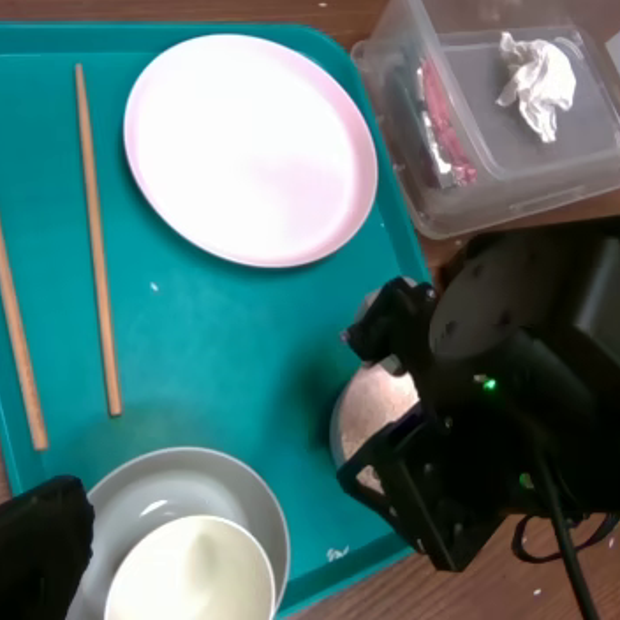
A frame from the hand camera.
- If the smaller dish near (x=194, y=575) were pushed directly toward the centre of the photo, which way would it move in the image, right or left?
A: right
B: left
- A: right
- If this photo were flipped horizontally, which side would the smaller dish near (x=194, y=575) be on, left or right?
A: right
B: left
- A: right
